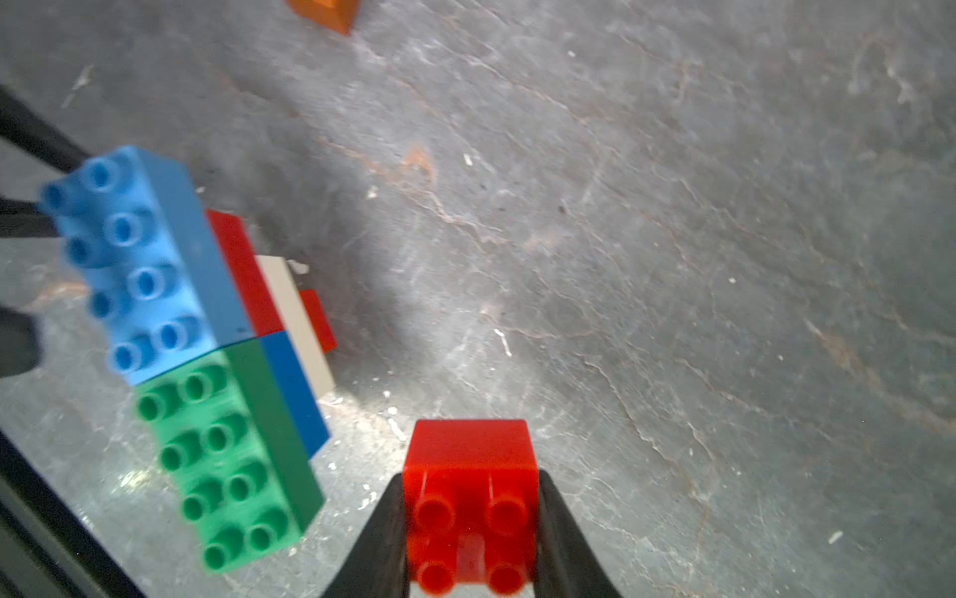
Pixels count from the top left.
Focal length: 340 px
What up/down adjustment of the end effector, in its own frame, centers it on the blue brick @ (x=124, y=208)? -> up: 65 mm
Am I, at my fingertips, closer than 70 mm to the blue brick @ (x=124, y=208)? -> no
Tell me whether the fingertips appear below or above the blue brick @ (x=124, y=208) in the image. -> below
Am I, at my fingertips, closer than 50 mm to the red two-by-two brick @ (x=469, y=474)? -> yes
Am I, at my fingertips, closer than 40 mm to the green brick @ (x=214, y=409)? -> no
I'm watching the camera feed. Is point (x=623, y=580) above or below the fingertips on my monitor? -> below
